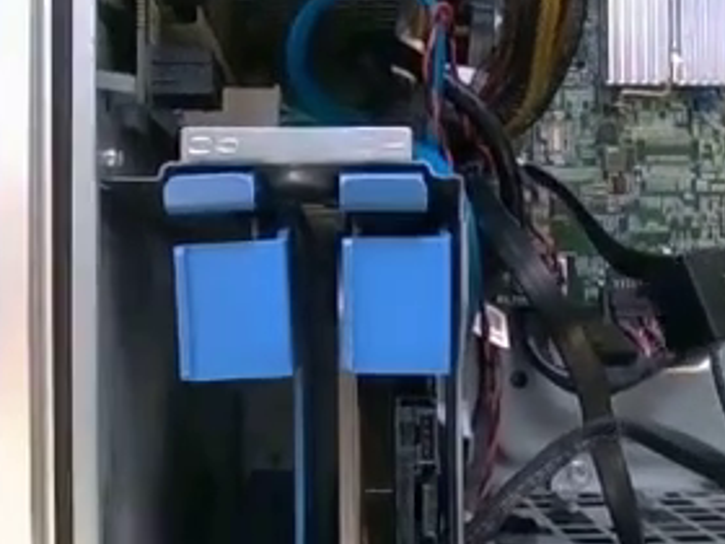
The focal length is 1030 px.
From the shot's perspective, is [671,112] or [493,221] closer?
[493,221]

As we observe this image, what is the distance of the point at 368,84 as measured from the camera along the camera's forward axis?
273 mm

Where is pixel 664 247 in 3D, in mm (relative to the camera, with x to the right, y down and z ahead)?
(99, -8, 336)

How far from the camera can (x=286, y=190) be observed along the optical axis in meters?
0.202

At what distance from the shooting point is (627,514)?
243mm

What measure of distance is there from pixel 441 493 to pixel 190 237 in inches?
2.76

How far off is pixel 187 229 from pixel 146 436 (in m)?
0.064

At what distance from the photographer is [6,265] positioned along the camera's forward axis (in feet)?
1.157

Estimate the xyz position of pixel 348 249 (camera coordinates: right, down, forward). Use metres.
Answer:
(-0.003, -0.004, 0.195)

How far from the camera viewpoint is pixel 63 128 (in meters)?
0.187

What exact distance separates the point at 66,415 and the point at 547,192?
0.639 ft

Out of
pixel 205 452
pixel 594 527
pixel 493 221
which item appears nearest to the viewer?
pixel 493 221

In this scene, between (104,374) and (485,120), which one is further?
(485,120)

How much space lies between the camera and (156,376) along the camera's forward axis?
247 millimetres

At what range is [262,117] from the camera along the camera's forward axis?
0.250m

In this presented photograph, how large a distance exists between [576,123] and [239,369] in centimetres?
18.1

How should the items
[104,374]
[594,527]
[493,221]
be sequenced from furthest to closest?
[594,527]
[493,221]
[104,374]

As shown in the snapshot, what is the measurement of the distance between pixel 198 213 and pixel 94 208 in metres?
0.020

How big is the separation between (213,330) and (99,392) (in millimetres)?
24

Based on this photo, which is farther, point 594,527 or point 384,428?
point 594,527

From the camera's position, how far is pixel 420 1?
254mm

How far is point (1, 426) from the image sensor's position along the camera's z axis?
350 mm

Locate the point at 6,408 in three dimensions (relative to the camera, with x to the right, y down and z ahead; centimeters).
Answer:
(-12.2, 4.7, 35.0)
